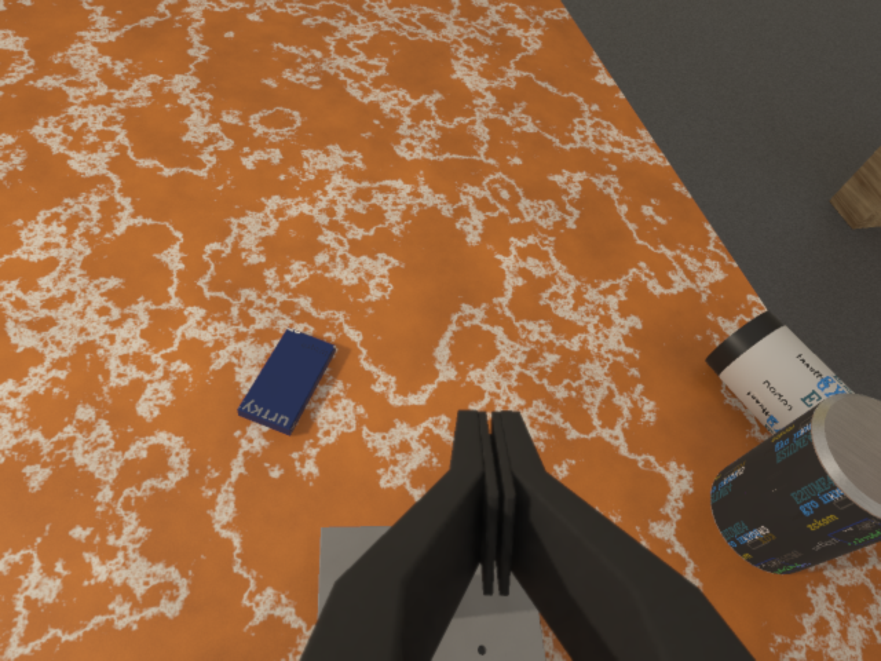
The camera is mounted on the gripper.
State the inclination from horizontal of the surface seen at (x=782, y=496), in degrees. 90
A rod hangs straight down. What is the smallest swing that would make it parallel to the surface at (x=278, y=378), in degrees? 90
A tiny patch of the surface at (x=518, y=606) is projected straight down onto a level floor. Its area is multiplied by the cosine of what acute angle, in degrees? 0
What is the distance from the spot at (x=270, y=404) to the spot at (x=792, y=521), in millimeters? 310
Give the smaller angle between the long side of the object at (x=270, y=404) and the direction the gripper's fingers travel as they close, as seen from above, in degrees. 72
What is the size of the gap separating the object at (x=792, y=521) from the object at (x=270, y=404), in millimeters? 269
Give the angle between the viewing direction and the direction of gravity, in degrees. 36
